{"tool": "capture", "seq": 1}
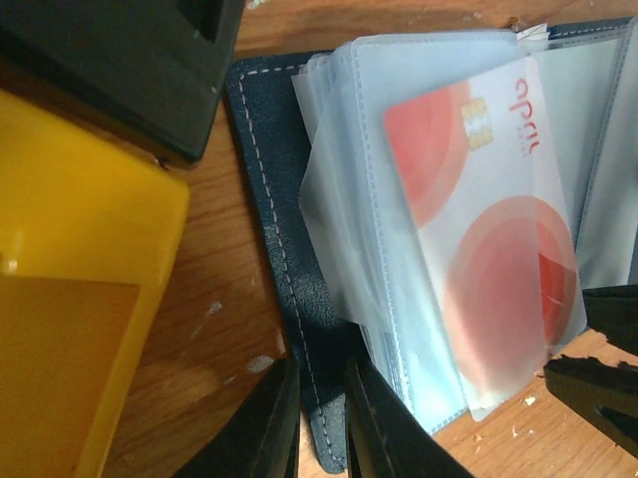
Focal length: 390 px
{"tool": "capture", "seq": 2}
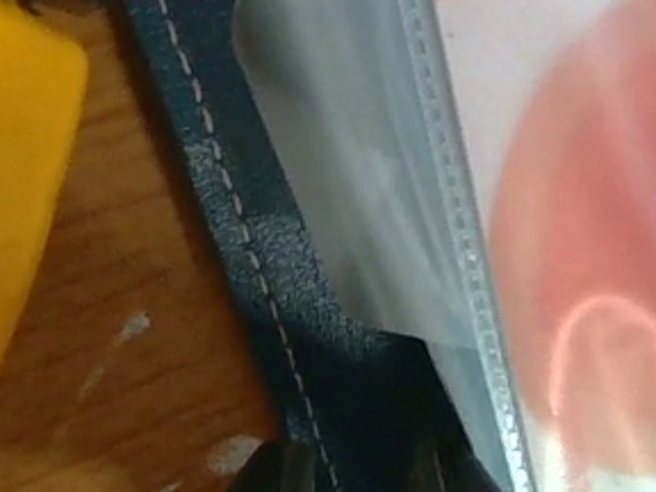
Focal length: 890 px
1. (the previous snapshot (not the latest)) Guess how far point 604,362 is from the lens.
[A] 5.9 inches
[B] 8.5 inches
[A] 5.9 inches
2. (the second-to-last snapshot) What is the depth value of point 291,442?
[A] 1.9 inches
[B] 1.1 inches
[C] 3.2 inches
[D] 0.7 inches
[C] 3.2 inches
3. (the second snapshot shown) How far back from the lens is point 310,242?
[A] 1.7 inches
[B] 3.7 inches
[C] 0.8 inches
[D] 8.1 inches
[B] 3.7 inches
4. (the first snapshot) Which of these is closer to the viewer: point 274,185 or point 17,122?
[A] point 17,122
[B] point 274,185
[A] point 17,122
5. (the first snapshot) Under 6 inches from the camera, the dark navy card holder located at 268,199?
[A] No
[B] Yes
[B] Yes
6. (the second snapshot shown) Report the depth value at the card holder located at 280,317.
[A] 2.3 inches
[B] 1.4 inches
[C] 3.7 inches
[C] 3.7 inches
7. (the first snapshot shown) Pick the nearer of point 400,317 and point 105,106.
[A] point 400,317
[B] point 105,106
[B] point 105,106
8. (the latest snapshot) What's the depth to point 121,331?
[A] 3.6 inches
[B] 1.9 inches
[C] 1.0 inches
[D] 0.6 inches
[A] 3.6 inches
